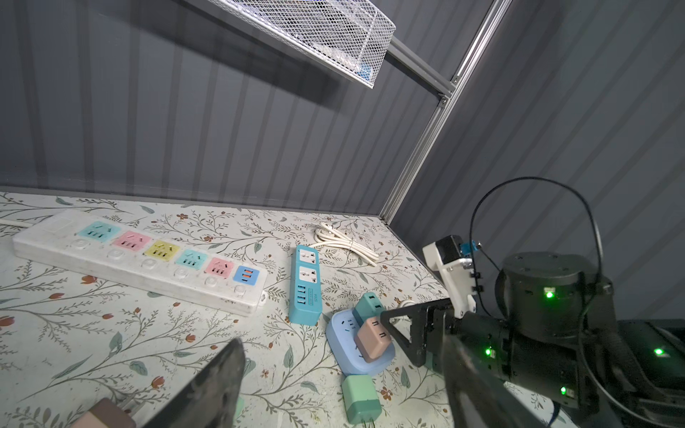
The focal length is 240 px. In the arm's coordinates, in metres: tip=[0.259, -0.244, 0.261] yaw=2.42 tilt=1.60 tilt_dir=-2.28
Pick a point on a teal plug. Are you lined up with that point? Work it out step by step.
Teal plug: at (366, 306)
Where the gripper would land if it went straight down: below the picture
Gap right in the picture ≈ 0.120 m
Gap up in the picture ≈ 0.231 m
Picture right, in the arm's axes = (cos(yaw), sin(yaw)) = (cos(2.42), sin(2.42)) = (-0.751, 0.661)
Picture up, in the arm's axes = (-sin(yaw), cos(yaw)) = (-0.661, -0.751)
Move = gap right * picture right + gap up * picture up = 0.120 * (-0.751, 0.661) + 0.231 * (-0.661, -0.751) = (-0.243, -0.094) m
New position = tip + move = (0.259, -0.244) + (-0.243, -0.094) = (0.016, -0.338) m
Length of the move = sqrt((-0.243)^2 + (-0.094)^2) = 0.261 m
Lined up (within 0.02 m)? 0.261 >= 0.02, so no
